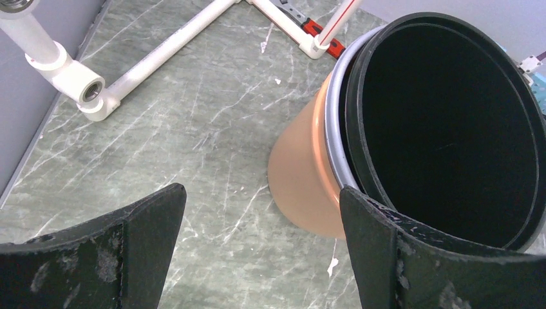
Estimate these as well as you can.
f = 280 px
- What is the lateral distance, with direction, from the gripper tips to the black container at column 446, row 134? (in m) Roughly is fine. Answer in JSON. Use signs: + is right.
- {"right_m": 0.24}
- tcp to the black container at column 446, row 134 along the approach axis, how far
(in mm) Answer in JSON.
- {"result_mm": 177}
